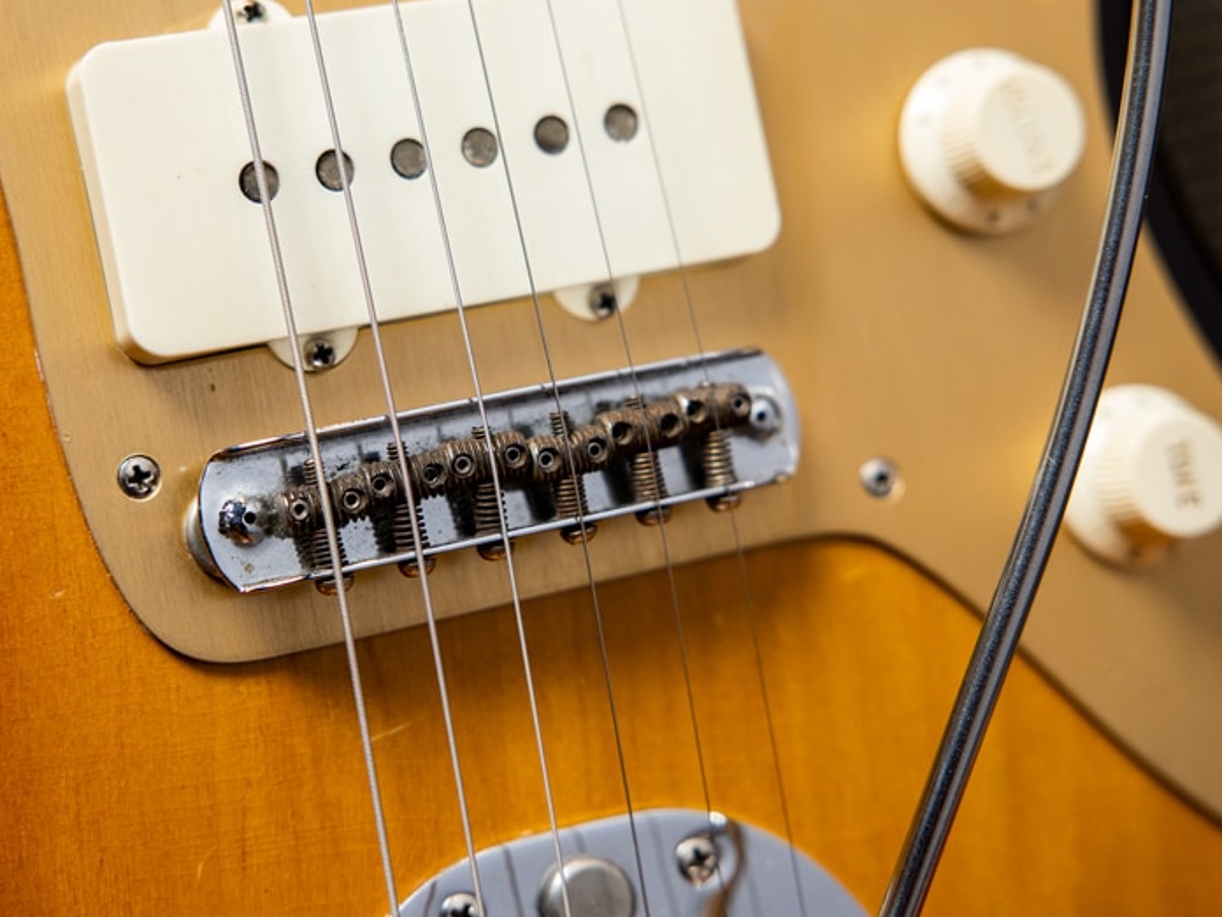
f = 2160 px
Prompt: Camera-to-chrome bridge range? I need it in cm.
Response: 28.8cm

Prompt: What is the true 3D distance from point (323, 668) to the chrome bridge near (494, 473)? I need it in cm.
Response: 3.6cm

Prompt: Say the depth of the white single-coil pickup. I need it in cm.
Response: 30.5cm

